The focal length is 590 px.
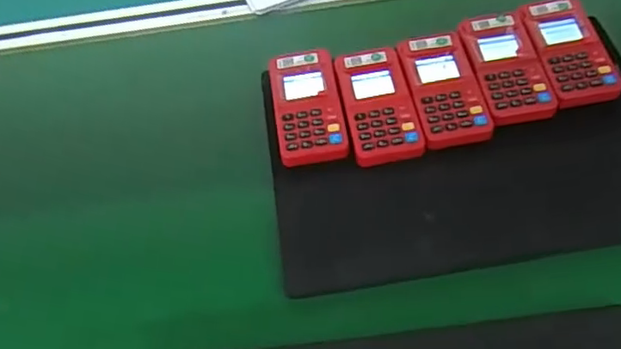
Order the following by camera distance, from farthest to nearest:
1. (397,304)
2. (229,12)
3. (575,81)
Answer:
1. (229,12)
2. (575,81)
3. (397,304)

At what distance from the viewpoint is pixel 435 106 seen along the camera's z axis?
52.8 cm

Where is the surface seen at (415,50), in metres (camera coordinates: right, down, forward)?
(0.100, -0.118, 0.564)

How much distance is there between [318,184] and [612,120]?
26.8 centimetres

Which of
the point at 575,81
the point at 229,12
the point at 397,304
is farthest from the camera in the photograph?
the point at 229,12

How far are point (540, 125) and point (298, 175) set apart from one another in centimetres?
21.9

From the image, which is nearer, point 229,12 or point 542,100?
point 542,100

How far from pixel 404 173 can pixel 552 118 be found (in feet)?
0.469

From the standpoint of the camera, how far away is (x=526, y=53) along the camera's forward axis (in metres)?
0.549

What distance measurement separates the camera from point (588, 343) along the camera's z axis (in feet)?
1.260

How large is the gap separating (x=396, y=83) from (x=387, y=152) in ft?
0.241

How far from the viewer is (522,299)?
0.476 metres

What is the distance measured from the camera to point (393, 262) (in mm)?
482

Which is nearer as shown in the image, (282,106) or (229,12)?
(282,106)

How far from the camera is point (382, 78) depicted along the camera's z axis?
0.547m

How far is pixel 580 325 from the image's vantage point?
15.12 inches

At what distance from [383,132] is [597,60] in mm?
208

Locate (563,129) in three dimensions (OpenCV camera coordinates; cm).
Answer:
(22.3, -4.0, 52.2)

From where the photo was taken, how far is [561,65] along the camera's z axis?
1.764 feet

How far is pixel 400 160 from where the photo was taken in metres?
0.512

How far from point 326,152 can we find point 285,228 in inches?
3.01

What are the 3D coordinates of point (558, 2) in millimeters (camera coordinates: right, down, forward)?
(240, -167, 574)
